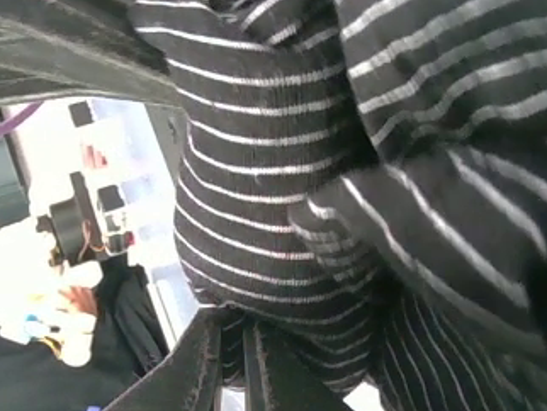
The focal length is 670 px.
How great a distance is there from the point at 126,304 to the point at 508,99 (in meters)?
1.061

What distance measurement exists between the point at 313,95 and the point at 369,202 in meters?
0.022

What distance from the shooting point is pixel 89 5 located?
121 mm

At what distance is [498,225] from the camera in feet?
0.246

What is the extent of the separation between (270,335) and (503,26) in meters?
0.068

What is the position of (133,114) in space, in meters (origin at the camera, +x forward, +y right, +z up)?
(0.458, -0.097, 0.062)

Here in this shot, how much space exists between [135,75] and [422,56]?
0.060 metres

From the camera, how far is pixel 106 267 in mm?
1132

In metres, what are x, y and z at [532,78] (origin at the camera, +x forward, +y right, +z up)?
(0.074, 0.028, 0.014)

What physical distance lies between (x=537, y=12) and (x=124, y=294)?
42.53 inches

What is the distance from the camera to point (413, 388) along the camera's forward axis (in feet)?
0.404

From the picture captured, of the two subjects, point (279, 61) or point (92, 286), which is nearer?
point (279, 61)

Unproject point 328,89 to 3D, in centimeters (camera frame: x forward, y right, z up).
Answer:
(10.5, 0.8, 1.8)

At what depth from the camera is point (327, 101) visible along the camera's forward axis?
0.345 feet

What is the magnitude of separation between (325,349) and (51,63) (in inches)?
2.98

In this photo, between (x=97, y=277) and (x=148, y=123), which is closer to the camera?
(x=148, y=123)

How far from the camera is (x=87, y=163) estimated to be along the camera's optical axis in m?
0.906

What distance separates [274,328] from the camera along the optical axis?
12.6 cm

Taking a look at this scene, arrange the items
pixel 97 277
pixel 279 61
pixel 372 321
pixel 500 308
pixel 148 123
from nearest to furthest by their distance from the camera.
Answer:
pixel 500 308
pixel 279 61
pixel 372 321
pixel 148 123
pixel 97 277

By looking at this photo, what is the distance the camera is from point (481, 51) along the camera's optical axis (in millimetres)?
77

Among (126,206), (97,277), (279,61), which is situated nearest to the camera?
(279,61)

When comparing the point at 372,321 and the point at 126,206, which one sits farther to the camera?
the point at 126,206

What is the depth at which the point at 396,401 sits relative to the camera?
0.130 metres
